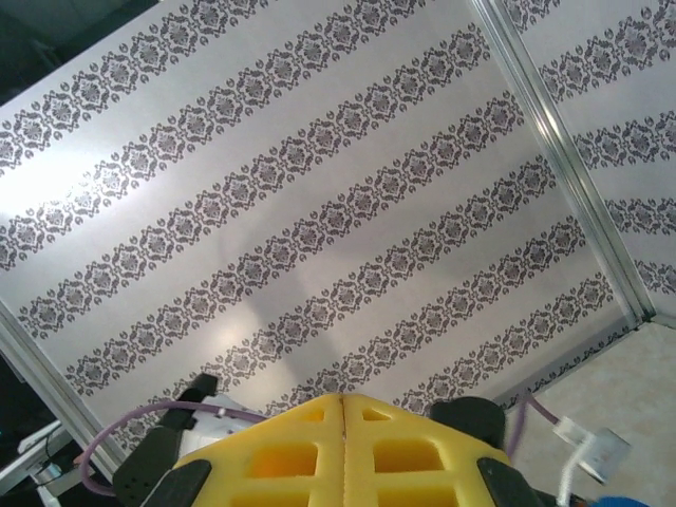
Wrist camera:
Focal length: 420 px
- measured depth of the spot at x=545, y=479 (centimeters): 60.8
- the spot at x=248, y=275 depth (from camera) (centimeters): 77.2
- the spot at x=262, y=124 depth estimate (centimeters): 73.0
